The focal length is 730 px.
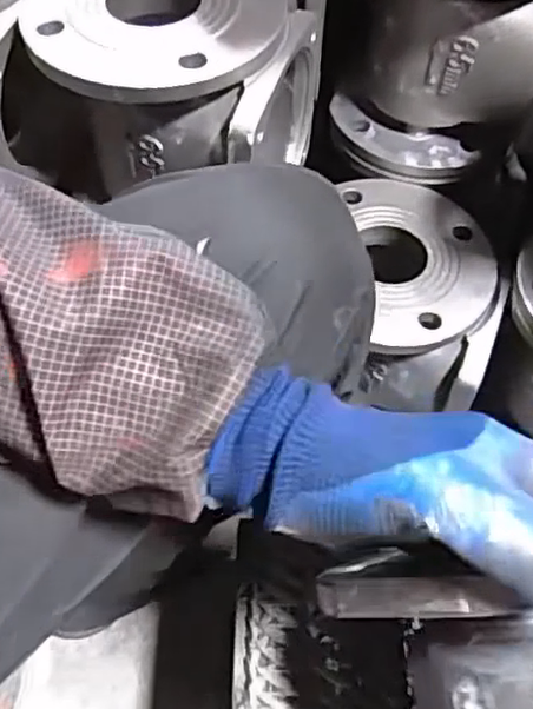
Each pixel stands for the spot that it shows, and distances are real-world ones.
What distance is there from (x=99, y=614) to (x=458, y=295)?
0.391 meters

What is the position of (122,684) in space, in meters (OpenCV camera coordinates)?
(-0.119, 0.268, 0.626)

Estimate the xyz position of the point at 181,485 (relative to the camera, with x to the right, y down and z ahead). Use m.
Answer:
(-0.030, 0.044, 0.259)

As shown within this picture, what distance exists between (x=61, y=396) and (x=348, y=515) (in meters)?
0.107

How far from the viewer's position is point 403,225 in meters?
0.635

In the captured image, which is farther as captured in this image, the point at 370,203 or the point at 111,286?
the point at 370,203

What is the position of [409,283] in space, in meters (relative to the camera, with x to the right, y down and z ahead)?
(0.116, -0.060, 0.600)

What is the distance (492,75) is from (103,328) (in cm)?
46.3

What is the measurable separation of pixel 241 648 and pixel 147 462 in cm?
24.7

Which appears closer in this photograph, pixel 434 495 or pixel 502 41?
pixel 434 495

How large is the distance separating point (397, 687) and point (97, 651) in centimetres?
29.8

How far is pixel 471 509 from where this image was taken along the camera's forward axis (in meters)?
0.234

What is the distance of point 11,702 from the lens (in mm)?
610

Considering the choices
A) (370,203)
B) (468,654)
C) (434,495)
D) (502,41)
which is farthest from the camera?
(370,203)

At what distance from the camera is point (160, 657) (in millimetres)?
664

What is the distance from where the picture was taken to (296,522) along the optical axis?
26.9cm

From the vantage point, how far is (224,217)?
31.4cm

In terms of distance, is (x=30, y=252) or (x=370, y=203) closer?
(x=30, y=252)

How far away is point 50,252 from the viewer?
263mm

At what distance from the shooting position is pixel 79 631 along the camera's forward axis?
0.642 meters

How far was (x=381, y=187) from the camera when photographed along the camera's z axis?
66.1 centimetres

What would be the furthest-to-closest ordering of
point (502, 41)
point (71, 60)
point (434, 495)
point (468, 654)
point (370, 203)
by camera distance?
point (370, 203) > point (502, 41) > point (71, 60) > point (468, 654) > point (434, 495)

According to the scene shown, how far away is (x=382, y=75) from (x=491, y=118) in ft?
0.333
